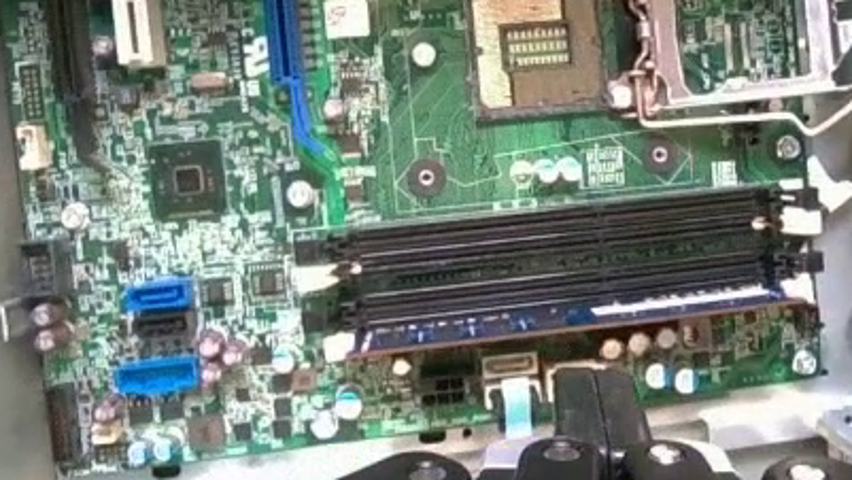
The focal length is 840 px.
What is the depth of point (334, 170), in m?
0.258
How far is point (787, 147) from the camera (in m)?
0.272
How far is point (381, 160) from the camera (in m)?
0.260
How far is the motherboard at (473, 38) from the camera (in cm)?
24.8
